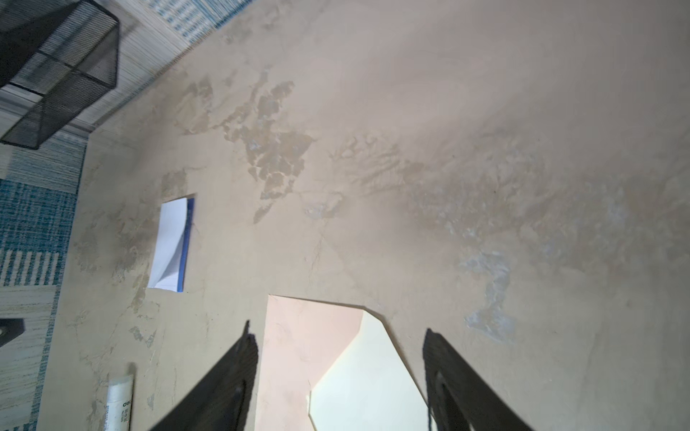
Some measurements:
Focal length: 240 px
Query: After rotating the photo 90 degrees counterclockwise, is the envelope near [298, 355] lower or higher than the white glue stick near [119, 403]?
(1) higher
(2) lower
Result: 1
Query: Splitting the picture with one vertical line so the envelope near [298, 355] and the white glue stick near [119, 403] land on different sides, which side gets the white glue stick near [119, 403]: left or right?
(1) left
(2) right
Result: 1
